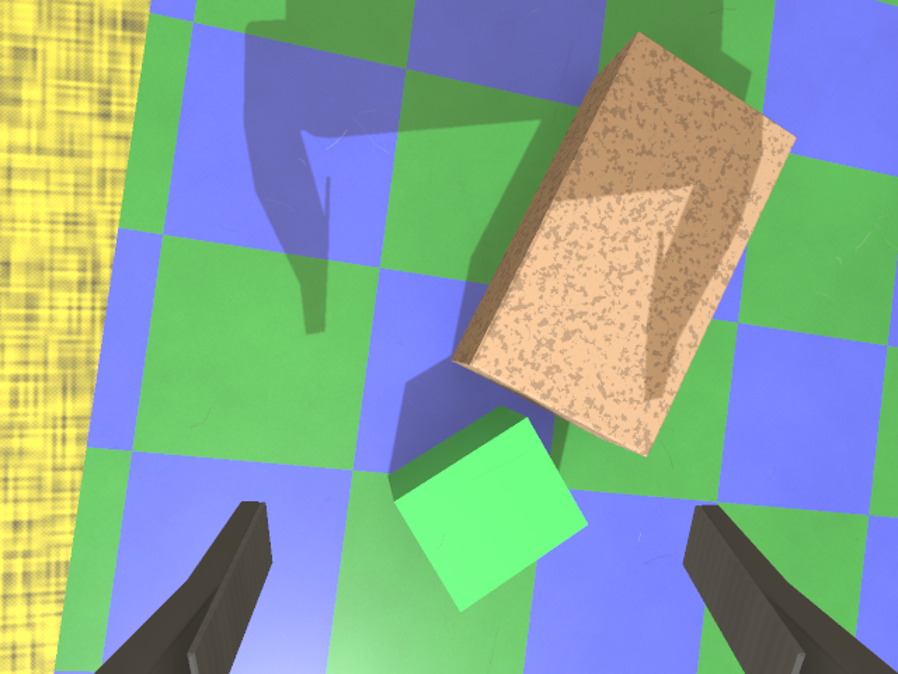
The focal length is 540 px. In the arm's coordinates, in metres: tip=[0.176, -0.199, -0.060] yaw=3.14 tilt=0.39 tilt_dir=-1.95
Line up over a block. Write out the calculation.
Block: at (486, 504)
Spot straight below the gripper: (455, 495)
Offset right in the picture ≈ 0.008 m
Offset up in the picture ≈ -0.003 m
Picture right, in the arm's axes = (cos(yaw), sin(yaw)) = (cos(3.14), sin(3.14)) = (-1.000, 0.002)
Picture up, in the arm's axes = (-sin(yaw), cos(yaw)) = (-0.002, -1.000)
Move = offset right × picture right + offset up × picture up = 0.008 × (-1.000, 0.002) + (-0.003) × (-0.002, -1.000) = (-0.008, 0.003) m
New position = tip + move = (0.176, -0.199) + (-0.008, 0.003) = (0.168, -0.196) m
Distance to move = √((-0.008)² + 0.003²) = 0.009 m
Lined up before the move (within 0.02 m)? 0.009 < 0.02, so yes
